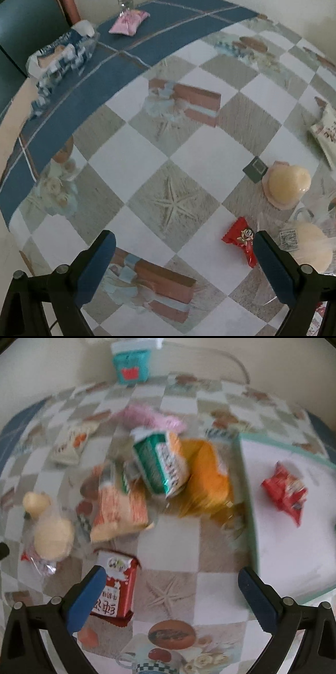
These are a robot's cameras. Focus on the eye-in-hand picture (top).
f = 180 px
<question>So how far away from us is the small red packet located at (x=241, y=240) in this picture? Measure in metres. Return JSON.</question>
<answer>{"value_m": 0.127}</answer>
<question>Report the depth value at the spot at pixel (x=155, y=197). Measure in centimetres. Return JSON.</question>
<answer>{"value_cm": 16.3}</answer>
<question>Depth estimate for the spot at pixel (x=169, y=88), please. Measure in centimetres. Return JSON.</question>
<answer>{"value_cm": 20.1}</answer>
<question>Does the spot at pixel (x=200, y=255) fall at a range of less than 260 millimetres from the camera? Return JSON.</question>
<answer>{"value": true}</answer>
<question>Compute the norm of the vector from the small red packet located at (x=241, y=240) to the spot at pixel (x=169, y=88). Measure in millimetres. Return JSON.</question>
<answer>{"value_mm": 183}</answer>
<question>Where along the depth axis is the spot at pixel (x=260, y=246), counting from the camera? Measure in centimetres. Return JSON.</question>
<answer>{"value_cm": 8.7}</answer>
